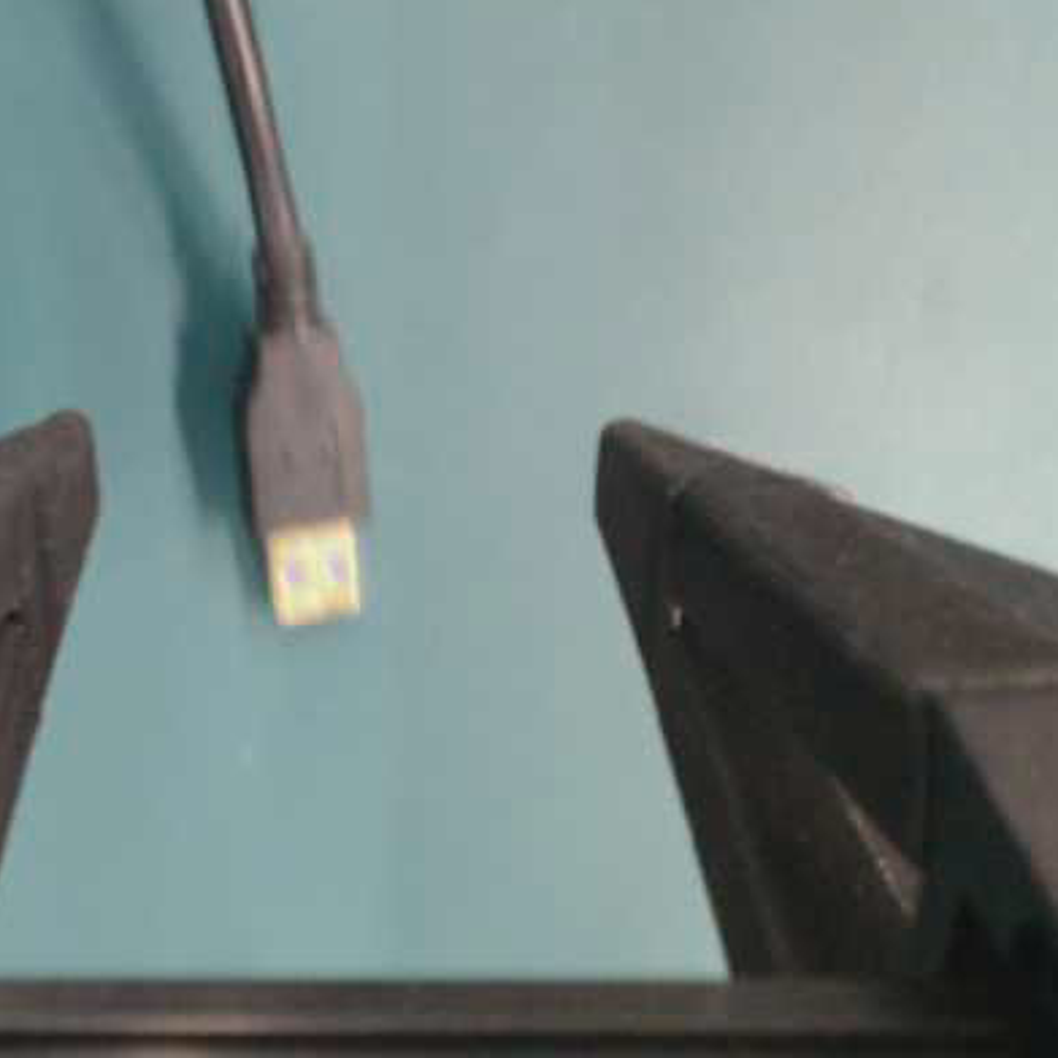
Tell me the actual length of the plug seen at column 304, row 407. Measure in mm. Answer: 43 millimeters.
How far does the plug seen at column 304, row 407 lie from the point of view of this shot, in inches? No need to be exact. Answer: 9 inches.
